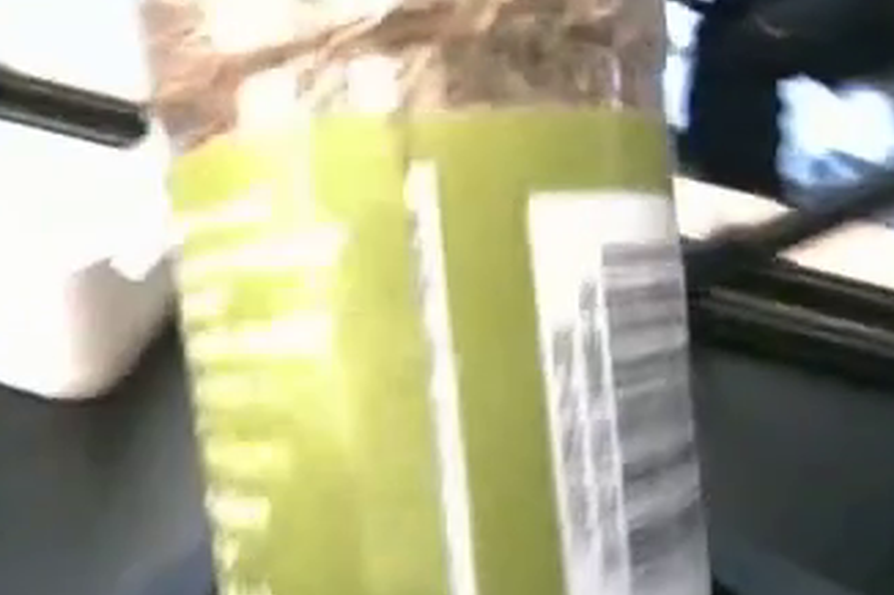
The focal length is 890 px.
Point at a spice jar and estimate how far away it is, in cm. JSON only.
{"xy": [426, 387], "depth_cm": 6.6}
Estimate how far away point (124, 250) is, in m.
0.383
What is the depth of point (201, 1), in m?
0.071
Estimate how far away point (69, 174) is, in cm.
46.2
